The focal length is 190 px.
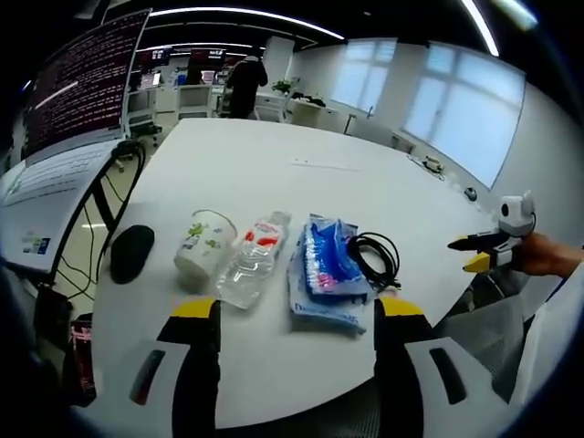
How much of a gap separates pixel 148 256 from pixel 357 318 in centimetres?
31.2

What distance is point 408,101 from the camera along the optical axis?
7.448 feet

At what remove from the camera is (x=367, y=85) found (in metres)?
2.927

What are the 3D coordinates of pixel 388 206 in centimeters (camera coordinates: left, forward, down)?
(-27.5, 53.9, -3.2)

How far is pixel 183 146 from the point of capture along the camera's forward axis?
1.750 ft

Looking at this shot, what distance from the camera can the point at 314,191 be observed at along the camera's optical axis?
1.608 feet

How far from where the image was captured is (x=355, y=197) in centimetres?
52.0

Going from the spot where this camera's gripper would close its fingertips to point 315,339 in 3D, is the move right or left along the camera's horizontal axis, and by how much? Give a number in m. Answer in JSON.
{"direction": "right", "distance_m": 0.024}

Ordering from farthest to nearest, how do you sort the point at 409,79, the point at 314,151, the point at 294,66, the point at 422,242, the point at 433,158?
the point at 294,66, the point at 409,79, the point at 433,158, the point at 314,151, the point at 422,242

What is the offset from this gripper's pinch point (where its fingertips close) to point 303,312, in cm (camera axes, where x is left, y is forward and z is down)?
(-1.0, 8.4, 6.2)

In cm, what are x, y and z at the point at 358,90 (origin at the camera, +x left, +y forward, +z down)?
(-122.1, 314.0, -254.7)

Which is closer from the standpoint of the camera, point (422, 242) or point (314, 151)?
point (422, 242)

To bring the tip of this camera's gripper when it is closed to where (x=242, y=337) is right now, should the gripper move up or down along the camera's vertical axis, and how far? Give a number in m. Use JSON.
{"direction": "down", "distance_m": 0.087}

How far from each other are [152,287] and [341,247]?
0.280m

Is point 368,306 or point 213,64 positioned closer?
point 368,306

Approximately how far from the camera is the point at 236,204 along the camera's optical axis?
0.369m

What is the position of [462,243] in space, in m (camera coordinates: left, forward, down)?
(-0.313, 0.265, 0.049)

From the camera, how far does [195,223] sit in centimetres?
22.8

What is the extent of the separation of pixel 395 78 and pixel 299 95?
1.832 meters

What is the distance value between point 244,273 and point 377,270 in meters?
0.234

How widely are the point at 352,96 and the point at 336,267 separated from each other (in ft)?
13.435

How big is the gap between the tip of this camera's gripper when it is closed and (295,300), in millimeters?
116

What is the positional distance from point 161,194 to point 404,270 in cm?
52.5

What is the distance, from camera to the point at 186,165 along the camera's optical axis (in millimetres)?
442

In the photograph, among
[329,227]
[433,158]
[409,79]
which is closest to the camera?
[329,227]

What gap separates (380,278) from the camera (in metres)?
0.281

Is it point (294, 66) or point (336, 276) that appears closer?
point (336, 276)
